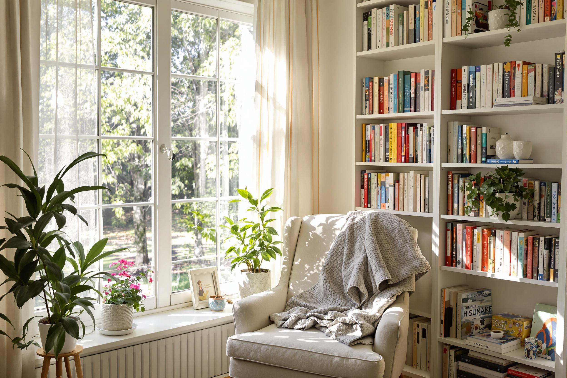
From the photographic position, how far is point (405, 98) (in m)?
2.92

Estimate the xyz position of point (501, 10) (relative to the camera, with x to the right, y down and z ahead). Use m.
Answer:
(1.08, -0.89, 2.43)

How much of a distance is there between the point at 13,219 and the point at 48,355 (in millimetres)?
631

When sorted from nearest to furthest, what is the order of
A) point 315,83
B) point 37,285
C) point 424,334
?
1. point 37,285
2. point 424,334
3. point 315,83

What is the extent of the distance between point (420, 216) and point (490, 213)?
0.55 meters

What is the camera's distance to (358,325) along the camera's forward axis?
7.48ft

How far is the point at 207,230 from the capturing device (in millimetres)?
3207

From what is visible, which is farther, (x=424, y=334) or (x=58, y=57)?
(x=424, y=334)

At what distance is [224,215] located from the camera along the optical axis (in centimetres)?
329

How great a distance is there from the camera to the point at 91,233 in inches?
99.8

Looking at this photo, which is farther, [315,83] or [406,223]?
[315,83]

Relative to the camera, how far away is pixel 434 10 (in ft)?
8.93

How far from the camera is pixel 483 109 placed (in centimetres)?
251

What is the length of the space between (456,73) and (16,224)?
7.41 feet

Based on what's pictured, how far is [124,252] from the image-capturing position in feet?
9.38

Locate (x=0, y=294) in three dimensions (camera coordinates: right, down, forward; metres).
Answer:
(-1.26, 0.47, 2.19)

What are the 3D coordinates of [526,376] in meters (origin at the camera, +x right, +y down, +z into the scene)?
(1.18, 0.91, 2.38)

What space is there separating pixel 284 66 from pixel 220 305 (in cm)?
160

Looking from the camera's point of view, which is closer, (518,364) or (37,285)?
(37,285)

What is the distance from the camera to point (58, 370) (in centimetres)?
207

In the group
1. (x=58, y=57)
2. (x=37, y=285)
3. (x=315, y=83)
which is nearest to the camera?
(x=37, y=285)

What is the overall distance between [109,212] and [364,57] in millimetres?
1821

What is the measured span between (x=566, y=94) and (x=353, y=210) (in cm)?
138
